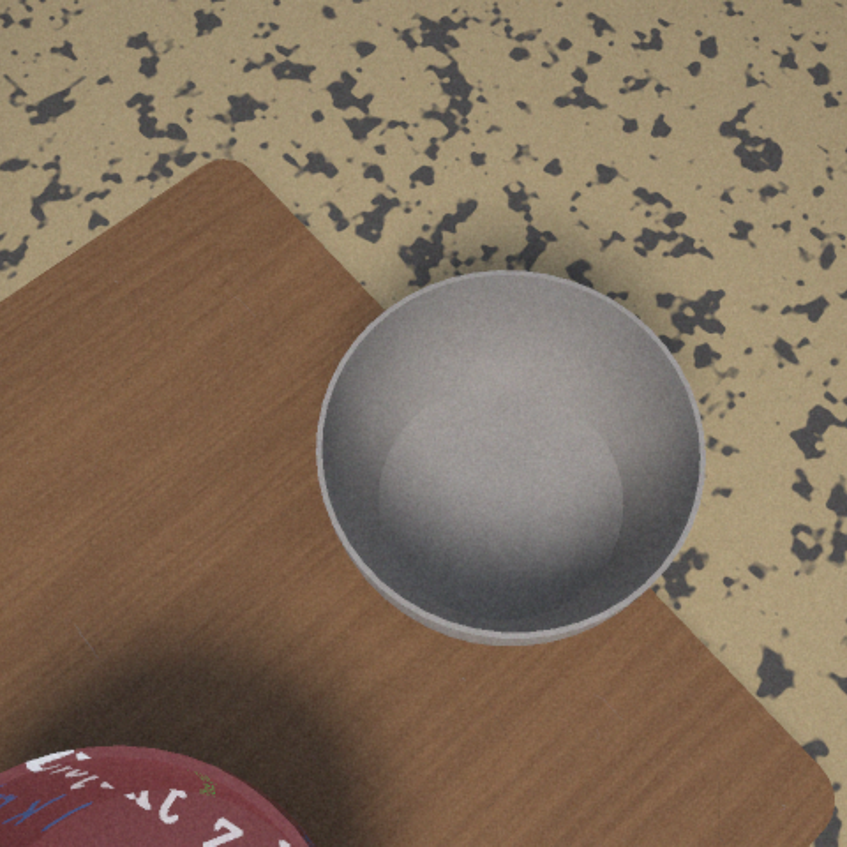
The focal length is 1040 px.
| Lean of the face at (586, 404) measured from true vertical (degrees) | 29 deg |
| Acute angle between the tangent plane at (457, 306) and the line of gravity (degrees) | 5 deg |
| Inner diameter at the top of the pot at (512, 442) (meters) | 0.10m |
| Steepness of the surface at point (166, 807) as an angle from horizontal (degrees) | 0 deg |
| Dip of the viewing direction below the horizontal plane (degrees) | 69 deg |
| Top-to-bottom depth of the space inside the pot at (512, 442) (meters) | 0.05m |
